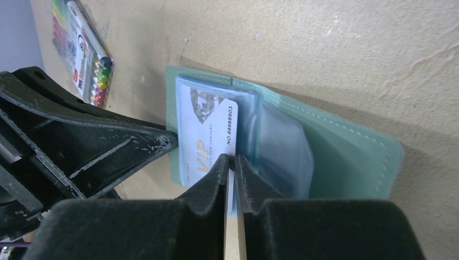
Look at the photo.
gripper advance to level with the VIP credit card at <208, 136> (cm) = 1.1
left or right the VIP credit card at <208, 136> = left
